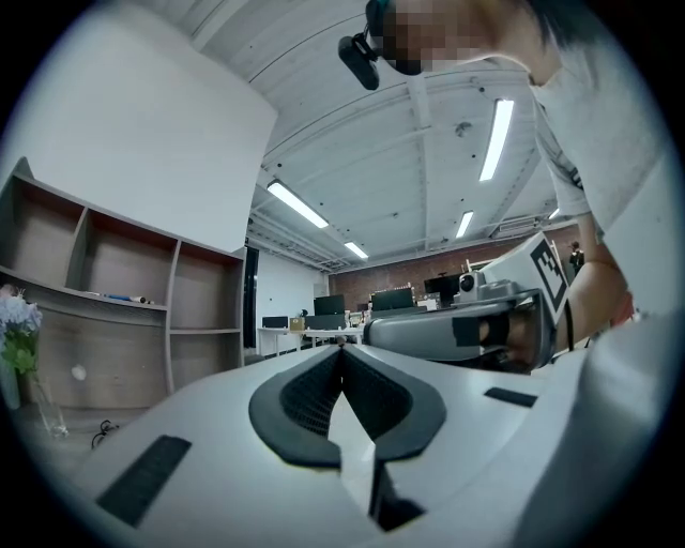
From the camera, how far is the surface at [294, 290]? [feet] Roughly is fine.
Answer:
The depth of the surface at [294, 290] is 14 feet.
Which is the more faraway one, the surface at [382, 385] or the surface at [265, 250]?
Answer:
Of the surface at [382, 385] and the surface at [265, 250], the camera is farther from the surface at [265, 250].
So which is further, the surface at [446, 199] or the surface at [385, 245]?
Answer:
In this photo, of the surface at [446, 199] and the surface at [385, 245], the more distant one is the surface at [385, 245].
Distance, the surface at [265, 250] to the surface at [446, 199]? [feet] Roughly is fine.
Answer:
The estimated distance from the surface at [446, 199] to the surface at [265, 250] is 13 feet.
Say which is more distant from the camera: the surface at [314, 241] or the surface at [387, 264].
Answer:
Between the surface at [387, 264] and the surface at [314, 241], the one that lies farther from the camera is the surface at [387, 264].
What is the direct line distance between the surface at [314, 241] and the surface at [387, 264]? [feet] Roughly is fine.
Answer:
The direct distance between the surface at [314, 241] and the surface at [387, 264] works out to 7 feet.
